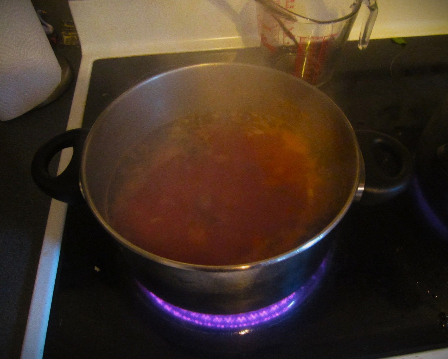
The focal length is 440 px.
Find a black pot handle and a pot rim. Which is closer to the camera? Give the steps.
Black pot handle: pixel (70, 173), depth: about 42.1 cm
Pot rim: pixel (240, 266), depth: about 32.3 cm
Depths: 32.3 < 42.1
Closer: pot rim
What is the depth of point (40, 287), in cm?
42.4
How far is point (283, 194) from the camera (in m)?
0.48
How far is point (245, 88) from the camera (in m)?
0.54
